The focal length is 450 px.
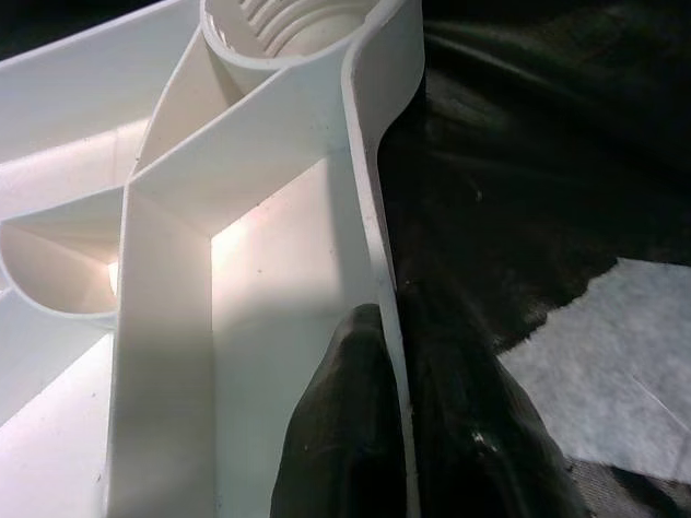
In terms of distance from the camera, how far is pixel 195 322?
0.13 meters

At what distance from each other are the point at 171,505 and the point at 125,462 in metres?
0.02

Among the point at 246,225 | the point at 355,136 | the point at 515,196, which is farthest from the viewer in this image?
the point at 246,225

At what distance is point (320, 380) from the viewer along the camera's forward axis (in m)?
0.07

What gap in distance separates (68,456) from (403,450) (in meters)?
0.13

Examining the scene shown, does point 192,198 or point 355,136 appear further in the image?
point 192,198

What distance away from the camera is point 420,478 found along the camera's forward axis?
0.07m

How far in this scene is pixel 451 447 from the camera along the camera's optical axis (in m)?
0.06

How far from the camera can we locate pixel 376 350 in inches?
2.80

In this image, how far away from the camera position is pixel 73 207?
0.14m

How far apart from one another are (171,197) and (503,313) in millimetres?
100

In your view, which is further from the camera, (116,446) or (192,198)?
(192,198)

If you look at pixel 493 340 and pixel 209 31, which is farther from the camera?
pixel 209 31

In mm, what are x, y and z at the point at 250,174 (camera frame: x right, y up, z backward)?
(-29, 26, -135)

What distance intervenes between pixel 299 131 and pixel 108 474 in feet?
0.31

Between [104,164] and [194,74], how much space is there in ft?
0.23

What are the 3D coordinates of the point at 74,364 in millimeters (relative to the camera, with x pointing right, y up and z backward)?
(-94, -37, -154)

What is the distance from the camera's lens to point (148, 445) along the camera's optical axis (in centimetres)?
10.2

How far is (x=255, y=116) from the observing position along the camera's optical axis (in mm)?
119

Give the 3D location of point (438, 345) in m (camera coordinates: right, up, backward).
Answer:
(0.014, -0.014, -0.068)

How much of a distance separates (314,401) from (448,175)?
0.08 meters

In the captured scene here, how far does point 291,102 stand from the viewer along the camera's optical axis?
115 millimetres

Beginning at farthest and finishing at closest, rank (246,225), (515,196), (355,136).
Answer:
(246,225), (515,196), (355,136)
